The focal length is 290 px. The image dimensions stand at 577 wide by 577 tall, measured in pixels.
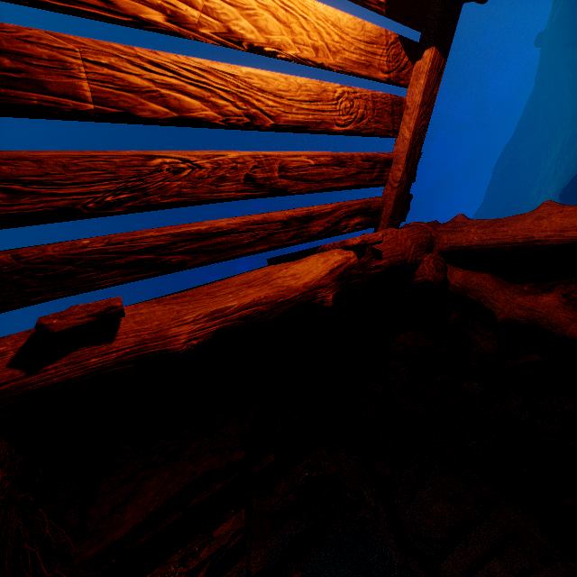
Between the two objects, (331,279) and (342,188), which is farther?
(342,188)

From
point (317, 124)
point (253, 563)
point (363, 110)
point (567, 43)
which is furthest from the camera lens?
point (567, 43)

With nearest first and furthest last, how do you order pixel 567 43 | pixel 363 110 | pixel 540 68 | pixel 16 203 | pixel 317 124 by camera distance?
1. pixel 16 203
2. pixel 317 124
3. pixel 363 110
4. pixel 567 43
5. pixel 540 68

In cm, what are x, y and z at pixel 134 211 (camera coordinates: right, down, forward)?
(-92, -46, 172)

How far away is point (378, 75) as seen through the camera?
2377 millimetres

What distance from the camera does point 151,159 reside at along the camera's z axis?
1633 mm

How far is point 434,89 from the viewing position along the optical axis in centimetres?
266

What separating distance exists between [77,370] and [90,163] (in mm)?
1031

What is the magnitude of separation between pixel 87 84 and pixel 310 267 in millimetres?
1660

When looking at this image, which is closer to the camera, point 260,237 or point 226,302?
point 226,302

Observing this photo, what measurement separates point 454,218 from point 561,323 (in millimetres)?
1374

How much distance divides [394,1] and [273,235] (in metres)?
1.94

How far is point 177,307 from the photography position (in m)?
1.70

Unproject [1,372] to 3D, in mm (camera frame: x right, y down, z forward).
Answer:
(-1239, 364, 1245)

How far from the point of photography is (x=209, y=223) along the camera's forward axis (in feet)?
6.70

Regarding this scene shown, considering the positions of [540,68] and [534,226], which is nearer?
[534,226]

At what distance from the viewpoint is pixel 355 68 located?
2.21m

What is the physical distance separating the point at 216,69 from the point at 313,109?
2.54 ft

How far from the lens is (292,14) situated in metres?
1.76

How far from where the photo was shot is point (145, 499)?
260 cm

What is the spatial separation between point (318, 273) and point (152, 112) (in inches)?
57.6

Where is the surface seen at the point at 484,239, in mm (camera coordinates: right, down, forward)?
(1924, -482, 2830)

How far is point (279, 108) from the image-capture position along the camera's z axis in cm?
197
